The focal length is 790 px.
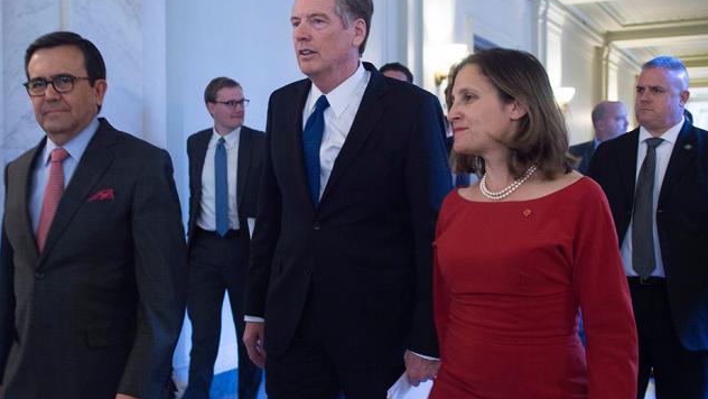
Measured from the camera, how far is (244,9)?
4979 mm

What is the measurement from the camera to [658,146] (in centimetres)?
280

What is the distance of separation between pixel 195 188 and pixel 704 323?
2589 mm

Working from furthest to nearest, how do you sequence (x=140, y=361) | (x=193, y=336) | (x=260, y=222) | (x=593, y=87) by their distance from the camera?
(x=593, y=87) → (x=193, y=336) → (x=260, y=222) → (x=140, y=361)

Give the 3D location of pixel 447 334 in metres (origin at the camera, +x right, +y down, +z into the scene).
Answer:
(0.21, 0.31, 1.77)

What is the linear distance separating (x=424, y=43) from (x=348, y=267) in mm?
5510

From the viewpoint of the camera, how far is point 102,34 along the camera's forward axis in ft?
12.5

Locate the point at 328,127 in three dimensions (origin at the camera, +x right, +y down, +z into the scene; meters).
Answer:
(-0.07, -0.19, 2.12)

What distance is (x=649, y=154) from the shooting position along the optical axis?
2.81m

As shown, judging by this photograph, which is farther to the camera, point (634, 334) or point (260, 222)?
point (260, 222)

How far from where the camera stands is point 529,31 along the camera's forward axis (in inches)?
406

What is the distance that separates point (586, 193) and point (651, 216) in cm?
127

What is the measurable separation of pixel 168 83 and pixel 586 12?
9.14 meters

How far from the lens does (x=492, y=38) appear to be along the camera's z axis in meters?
9.15

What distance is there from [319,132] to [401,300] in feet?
1.64

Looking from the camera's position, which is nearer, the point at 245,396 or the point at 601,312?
the point at 601,312

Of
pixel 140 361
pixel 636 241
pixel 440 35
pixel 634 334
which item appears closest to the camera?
pixel 634 334

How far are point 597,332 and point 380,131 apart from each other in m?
0.76

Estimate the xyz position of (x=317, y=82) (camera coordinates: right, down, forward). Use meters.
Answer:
(-0.10, -0.32, 2.13)

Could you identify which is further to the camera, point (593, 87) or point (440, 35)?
point (593, 87)

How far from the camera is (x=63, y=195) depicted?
1.87 m

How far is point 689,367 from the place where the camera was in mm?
2573

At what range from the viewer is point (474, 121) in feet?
5.70
